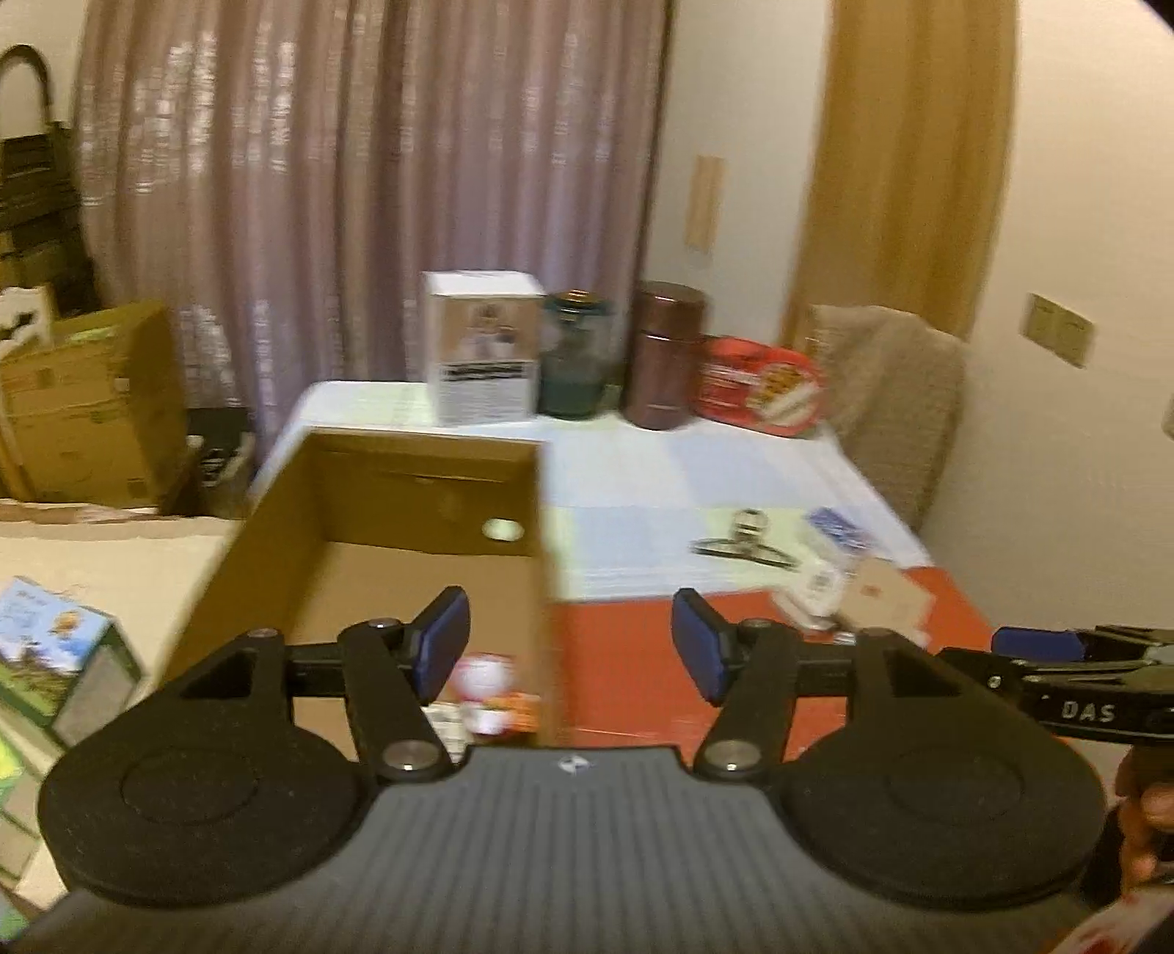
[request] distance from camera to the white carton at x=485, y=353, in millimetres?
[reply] Estimated at 684 millimetres.
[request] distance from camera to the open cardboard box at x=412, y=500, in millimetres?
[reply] Estimated at 481 millimetres.
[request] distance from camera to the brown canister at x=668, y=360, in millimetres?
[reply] Estimated at 734 millimetres.
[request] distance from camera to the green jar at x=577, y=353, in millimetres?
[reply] Estimated at 730 millimetres.
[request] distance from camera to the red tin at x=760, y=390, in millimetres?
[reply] Estimated at 789 millimetres.
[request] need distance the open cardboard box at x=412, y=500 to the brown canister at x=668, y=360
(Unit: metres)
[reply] Somewhere around 0.413 metres.
